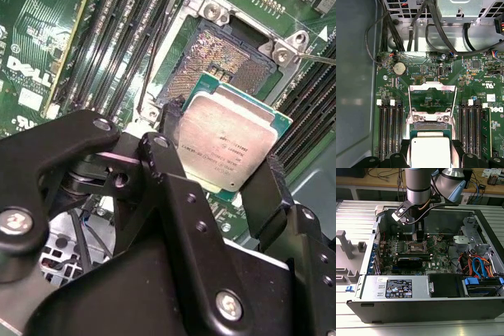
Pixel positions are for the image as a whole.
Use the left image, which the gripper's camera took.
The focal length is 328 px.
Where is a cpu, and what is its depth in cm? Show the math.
Position in the image: (227, 137)
Edge pixels: (182, 115), (262, 161)
Apparent span = √((262 - 182)² + (161 - 115)²) = 92 px
Real span ≈ 4.3 cm
Depth = focal length × real span / apparent span = 328 × 4.3 / 92 = 15.3 cm
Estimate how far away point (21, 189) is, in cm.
7.0
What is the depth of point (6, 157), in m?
0.076
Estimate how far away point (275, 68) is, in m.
0.188
